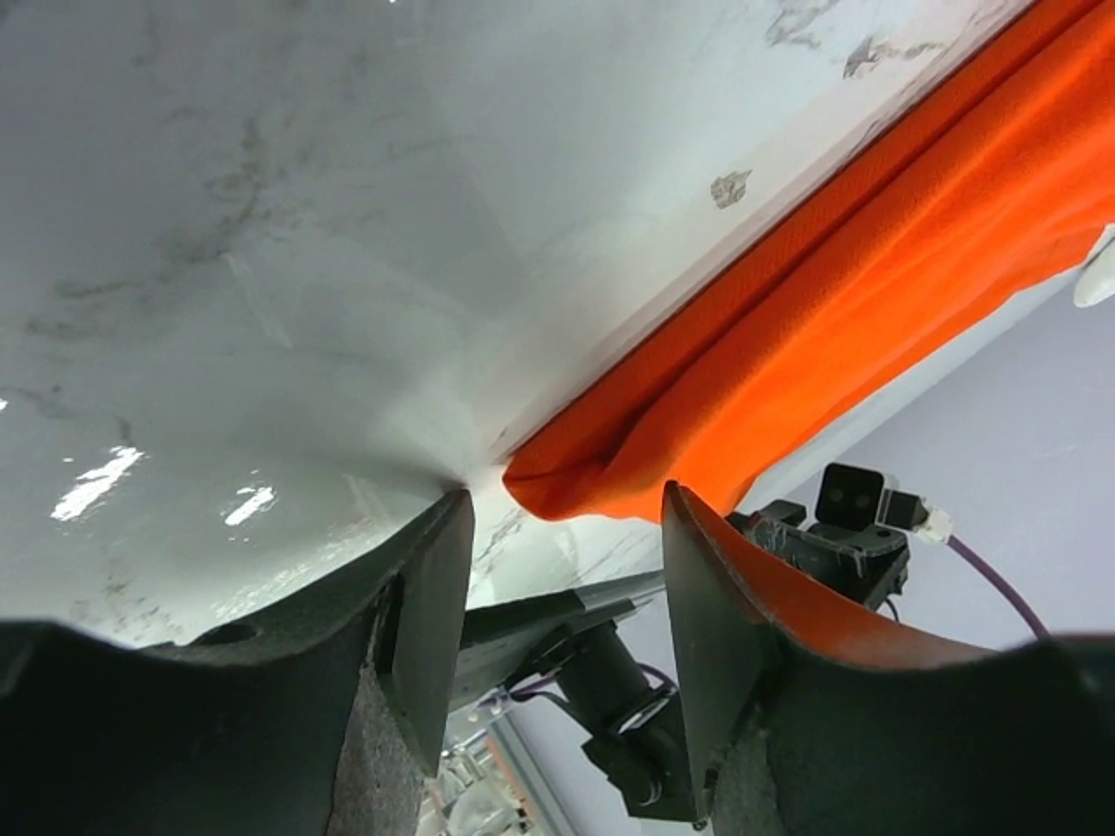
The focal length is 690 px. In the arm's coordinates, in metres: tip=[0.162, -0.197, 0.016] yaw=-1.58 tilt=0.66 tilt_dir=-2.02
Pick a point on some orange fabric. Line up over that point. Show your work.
Orange fabric: at (985, 192)
Where the gripper would land: (559, 506)
Offset right in the picture ~ 0.099 m
Offset up in the picture ~ 0.041 m
Picture right, in the arm's axes = (cos(yaw), sin(yaw)) = (cos(-1.58), sin(-1.58)) = (-0.009, -1.000)
Picture up, in the arm's axes = (-sin(yaw), cos(yaw)) = (1.000, -0.009)
Move = offset right * picture right + offset up * picture up = 0.099 * (-0.009, -1.000) + 0.041 * (1.000, -0.009) = (0.040, -0.099) m
New position = tip + move = (0.162, -0.197) + (0.040, -0.099) = (0.202, -0.296) m
Distance to move = sqrt(0.040**2 + (-0.099)**2) = 0.107 m
Lined up already (within 0.02 m)? 0.107 >= 0.02, so no
